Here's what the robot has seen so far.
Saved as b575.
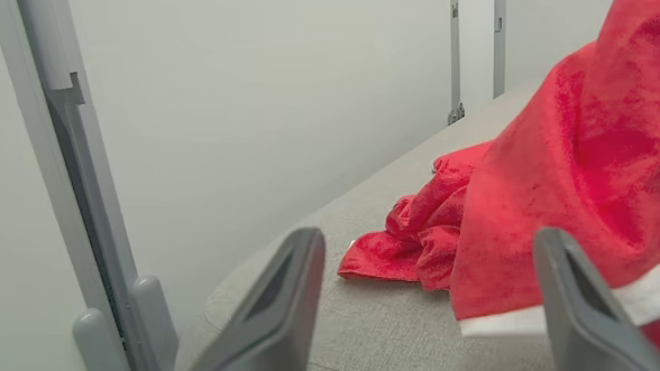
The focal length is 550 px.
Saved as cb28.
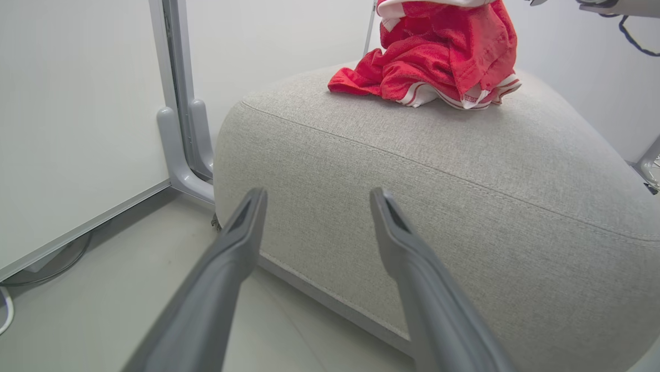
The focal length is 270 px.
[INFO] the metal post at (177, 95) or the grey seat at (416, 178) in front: the grey seat
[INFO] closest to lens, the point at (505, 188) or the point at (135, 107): the point at (505, 188)
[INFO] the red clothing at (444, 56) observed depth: 29.2 cm
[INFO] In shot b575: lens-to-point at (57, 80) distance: 63.5 cm
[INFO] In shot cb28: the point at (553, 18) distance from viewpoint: 92.7 cm
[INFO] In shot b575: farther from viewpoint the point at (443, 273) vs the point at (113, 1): the point at (113, 1)
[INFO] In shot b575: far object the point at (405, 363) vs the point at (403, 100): the point at (403, 100)
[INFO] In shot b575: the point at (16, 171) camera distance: 61.0 cm
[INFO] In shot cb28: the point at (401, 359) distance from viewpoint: 43.7 cm
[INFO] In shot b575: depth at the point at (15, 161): 60.9 cm
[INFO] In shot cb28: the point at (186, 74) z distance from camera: 55.5 cm
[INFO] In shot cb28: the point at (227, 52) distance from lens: 62.7 cm
